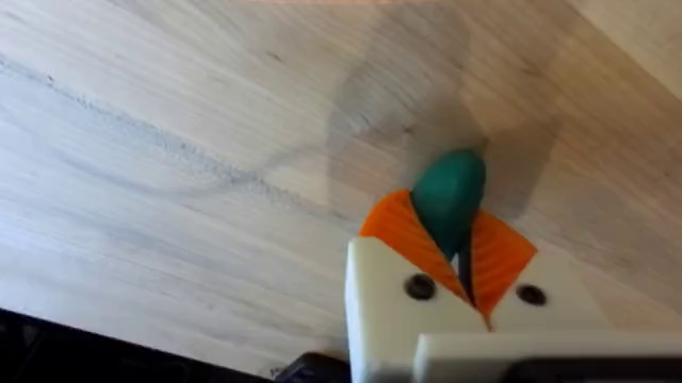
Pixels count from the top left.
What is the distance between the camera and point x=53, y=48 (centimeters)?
Point x=53, y=48 sits 15.9 cm from the camera.
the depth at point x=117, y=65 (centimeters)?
The range from the camera to point x=117, y=65 is 16.3 cm.
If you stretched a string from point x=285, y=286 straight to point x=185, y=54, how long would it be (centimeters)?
Measured point to point, point x=285, y=286 and point x=185, y=54 are 16.1 cm apart.
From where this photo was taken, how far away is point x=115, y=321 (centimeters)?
Point x=115, y=321 sits 30.2 cm from the camera.
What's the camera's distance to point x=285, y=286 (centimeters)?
In this image, the depth of point x=285, y=286 is roughly 26.4 cm.
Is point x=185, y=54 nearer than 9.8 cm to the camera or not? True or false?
False
